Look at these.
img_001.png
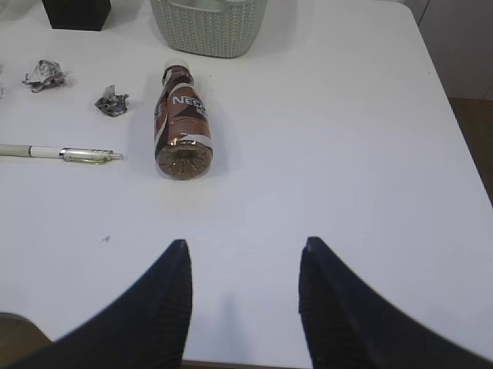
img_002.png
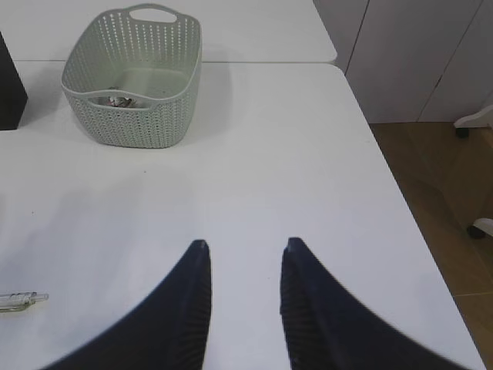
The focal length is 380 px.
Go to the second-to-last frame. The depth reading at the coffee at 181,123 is thirty-seven centimetres.
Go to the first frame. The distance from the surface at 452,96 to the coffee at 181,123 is one hundred sixty-one centimetres.
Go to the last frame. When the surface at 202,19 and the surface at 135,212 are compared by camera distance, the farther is the surface at 202,19.
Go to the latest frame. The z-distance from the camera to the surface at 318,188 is forty-seven centimetres.
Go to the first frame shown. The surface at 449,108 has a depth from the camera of fifty centimetres.
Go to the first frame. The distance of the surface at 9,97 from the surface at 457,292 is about fifty-three centimetres.
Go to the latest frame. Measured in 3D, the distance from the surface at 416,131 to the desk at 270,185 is one hundred thirty-nine centimetres.
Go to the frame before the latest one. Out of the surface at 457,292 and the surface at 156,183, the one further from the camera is the surface at 156,183.
